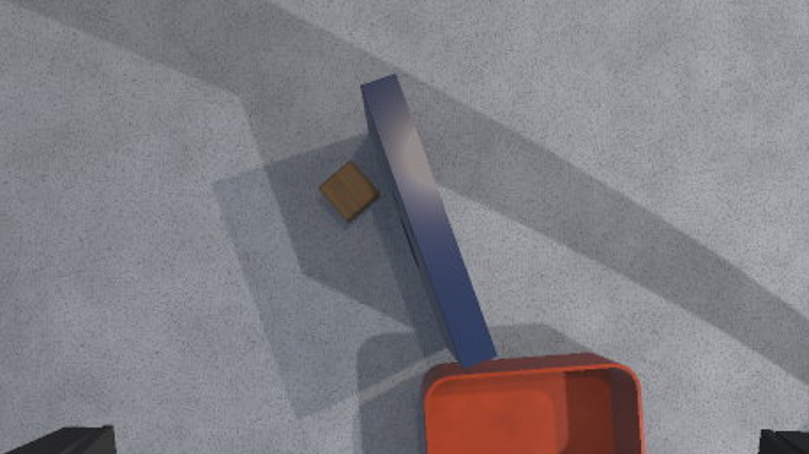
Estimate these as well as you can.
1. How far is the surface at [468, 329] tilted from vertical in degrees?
90
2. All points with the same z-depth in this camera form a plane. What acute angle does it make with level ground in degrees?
4
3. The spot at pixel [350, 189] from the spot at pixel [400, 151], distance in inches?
4
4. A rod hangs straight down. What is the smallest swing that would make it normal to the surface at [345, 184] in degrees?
0
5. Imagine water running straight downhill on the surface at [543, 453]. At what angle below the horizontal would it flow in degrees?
0
